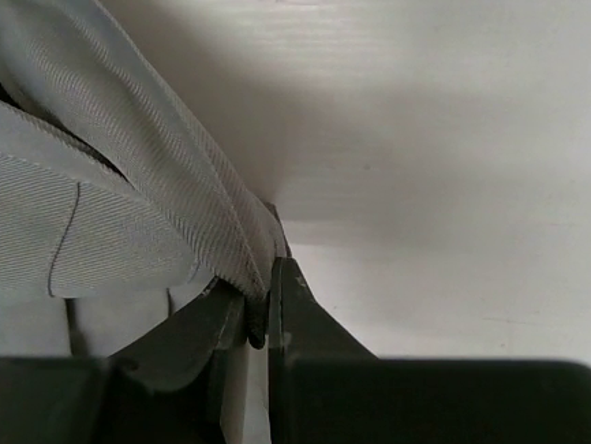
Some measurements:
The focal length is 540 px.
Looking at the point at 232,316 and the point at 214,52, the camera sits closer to the point at 232,316.
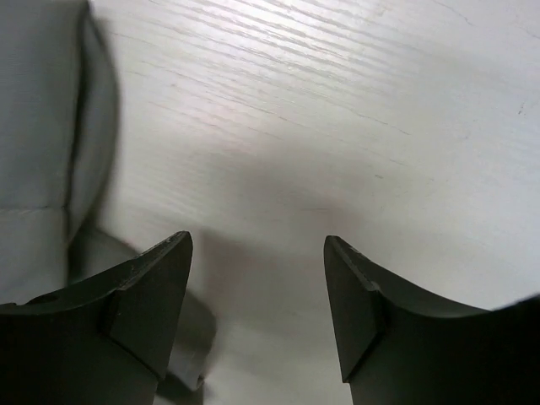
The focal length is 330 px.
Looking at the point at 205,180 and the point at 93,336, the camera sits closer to the point at 93,336.
